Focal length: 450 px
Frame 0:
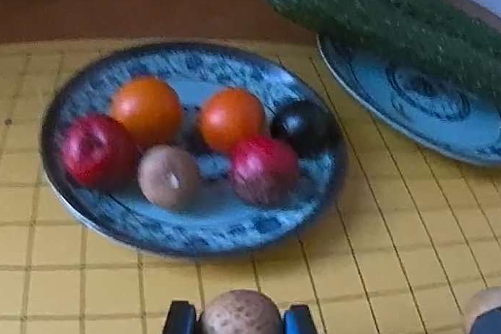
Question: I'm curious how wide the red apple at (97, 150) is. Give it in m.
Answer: Around 0.030 meters

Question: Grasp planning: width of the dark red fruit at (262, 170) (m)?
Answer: Around 0.030 meters

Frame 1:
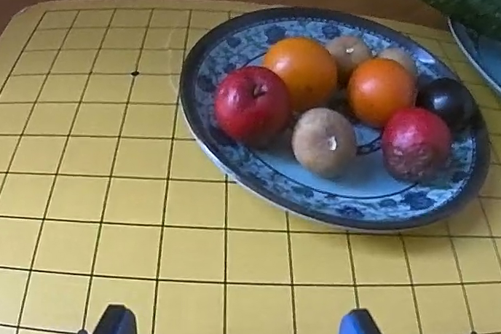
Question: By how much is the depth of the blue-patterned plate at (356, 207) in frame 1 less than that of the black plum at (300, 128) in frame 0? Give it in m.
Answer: 0.041 meters

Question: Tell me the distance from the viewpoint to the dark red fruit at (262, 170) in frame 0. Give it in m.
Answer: Around 0.181 meters

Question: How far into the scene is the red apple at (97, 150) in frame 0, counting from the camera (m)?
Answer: Around 0.170 meters

